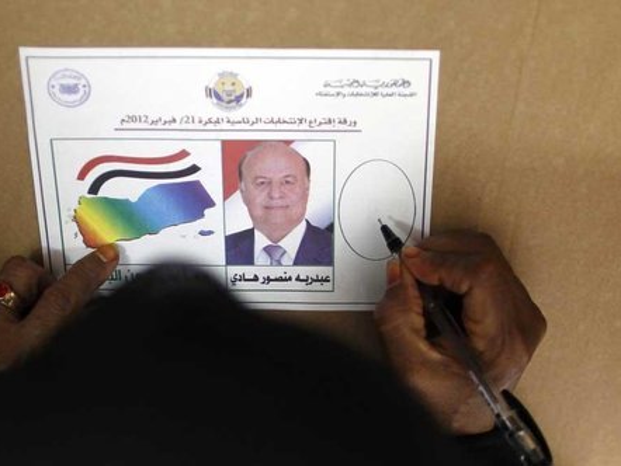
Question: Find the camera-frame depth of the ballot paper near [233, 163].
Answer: The camera sees the ballot paper near [233, 163] at a depth of 51.7 centimetres.

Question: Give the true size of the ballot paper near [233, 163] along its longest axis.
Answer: Judging from the image, the ballot paper near [233, 163] is about 20.3 centimetres long.

